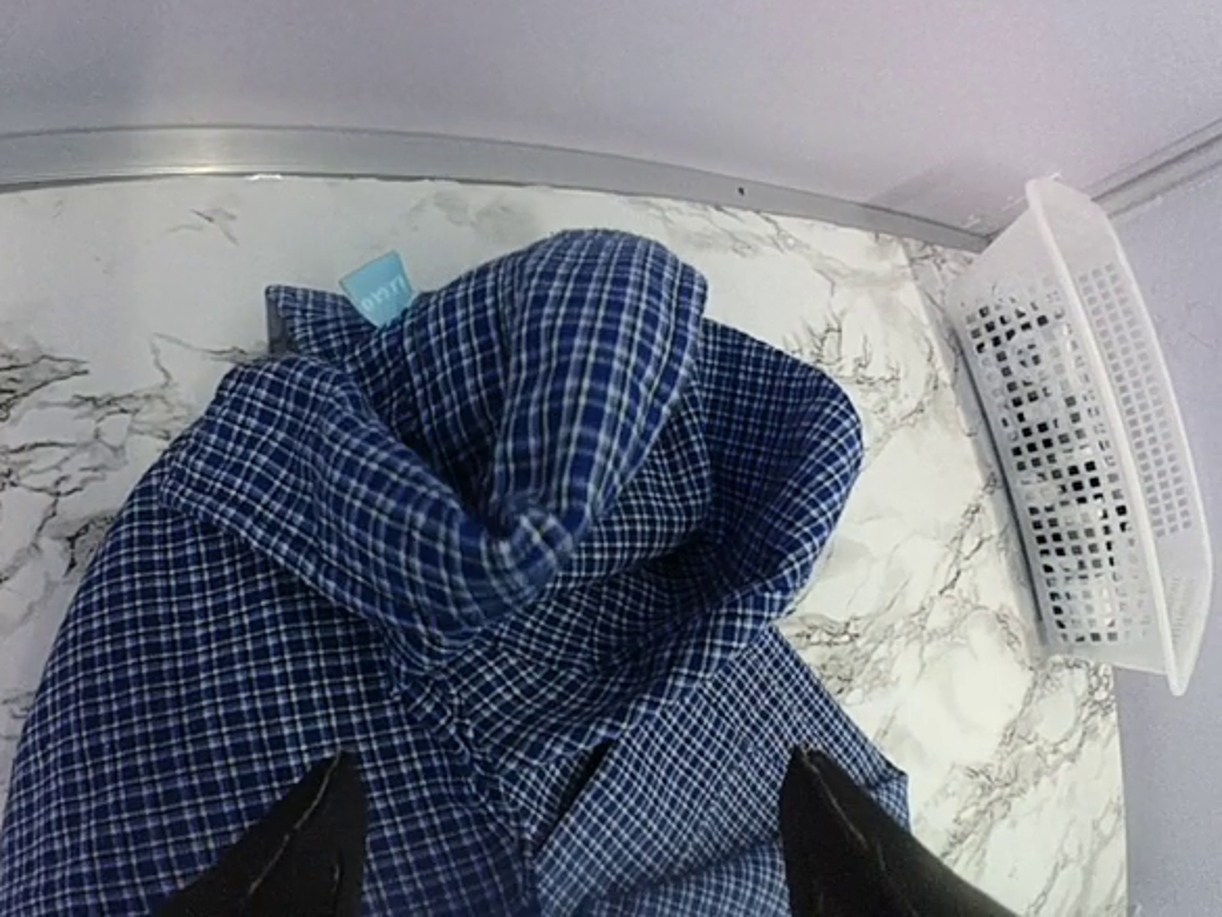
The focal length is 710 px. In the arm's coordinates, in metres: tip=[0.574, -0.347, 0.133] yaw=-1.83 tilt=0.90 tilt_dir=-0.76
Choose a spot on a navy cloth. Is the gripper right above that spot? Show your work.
Navy cloth: at (485, 542)
Going straight down, the gripper lands at: (409, 741)
Error right in the picture: about -0.004 m
Error up in the picture: about 0.042 m
Picture right, in the arm's axes = (cos(yaw), sin(yaw)) = (cos(-1.83), sin(-1.83)) = (-0.256, -0.967)
Picture up, in the arm's axes = (-sin(yaw), cos(yaw)) = (0.967, -0.256)
Move = error right * picture right + error up * picture up = -0.004 * (-0.256, -0.967) + 0.042 * (0.967, -0.256) = (0.042, -0.007) m
Goal = tip + move = (0.574, -0.347) + (0.042, -0.007) = (0.616, -0.354) m
Length of the move = sqrt(0.042^2 + (-0.007)^2) = 0.043 m
Lined up (within 0.02 m)? 0.043 >= 0.02, so no
